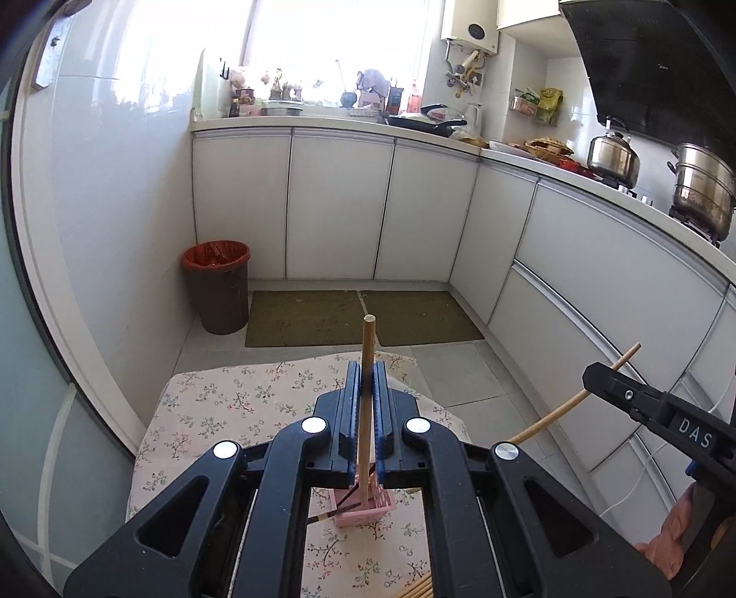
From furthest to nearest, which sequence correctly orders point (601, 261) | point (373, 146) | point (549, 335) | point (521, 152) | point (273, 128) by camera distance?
point (521, 152) > point (373, 146) > point (273, 128) > point (549, 335) > point (601, 261)

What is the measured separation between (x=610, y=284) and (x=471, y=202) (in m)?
0.782

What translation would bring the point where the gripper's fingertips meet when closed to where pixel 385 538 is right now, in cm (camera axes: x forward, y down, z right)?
(17.8, 31.5, 2.5)

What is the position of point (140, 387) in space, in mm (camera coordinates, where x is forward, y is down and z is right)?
(558, 233, -615)

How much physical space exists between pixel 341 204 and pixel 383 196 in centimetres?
17.8

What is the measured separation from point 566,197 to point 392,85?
1.259 meters

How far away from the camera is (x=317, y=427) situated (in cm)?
8.1

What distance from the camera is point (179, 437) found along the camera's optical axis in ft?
1.258

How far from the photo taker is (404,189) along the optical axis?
1.115 m

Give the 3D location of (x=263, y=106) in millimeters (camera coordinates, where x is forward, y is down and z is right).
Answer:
(1154, -1016, -547)

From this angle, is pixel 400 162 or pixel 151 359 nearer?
pixel 151 359

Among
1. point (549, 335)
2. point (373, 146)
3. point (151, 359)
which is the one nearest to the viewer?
point (151, 359)

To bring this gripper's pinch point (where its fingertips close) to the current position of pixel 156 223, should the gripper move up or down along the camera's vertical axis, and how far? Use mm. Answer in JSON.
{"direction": "up", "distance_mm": 269}

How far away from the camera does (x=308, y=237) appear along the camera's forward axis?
1151mm

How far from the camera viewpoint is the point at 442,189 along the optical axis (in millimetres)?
1146

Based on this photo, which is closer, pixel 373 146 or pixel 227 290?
pixel 227 290

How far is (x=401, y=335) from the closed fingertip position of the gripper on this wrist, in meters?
1.038

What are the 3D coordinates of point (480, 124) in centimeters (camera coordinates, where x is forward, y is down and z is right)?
(136.0, -105.2, 66.5)

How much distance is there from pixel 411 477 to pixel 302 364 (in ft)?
1.759

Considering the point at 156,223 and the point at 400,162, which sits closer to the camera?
the point at 156,223

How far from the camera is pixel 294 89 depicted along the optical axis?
124.0 cm

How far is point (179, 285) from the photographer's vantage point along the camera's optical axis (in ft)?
2.890

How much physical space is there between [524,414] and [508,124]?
1.448 meters

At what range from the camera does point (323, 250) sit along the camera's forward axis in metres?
1.204

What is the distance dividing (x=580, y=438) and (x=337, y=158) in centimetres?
128.5

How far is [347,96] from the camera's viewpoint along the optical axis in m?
1.311

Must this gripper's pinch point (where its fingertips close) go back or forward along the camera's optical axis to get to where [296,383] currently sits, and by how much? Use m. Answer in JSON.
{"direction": "forward", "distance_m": 0.407}
